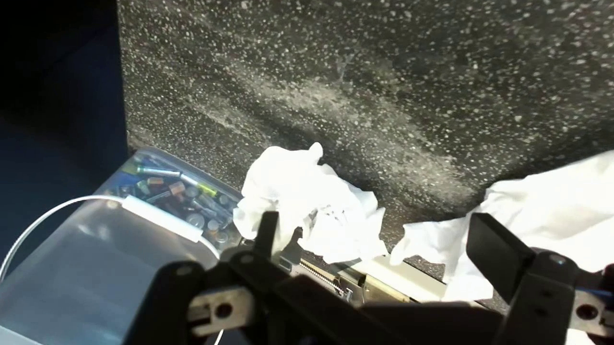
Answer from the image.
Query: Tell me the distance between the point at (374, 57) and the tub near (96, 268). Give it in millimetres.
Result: 300
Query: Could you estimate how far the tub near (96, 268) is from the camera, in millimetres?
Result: 319
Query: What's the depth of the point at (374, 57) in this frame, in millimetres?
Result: 208
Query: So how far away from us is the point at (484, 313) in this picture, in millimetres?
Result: 93
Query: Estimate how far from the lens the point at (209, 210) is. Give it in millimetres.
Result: 374
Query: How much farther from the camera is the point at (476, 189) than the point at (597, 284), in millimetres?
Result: 150
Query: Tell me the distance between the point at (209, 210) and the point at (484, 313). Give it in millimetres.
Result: 319
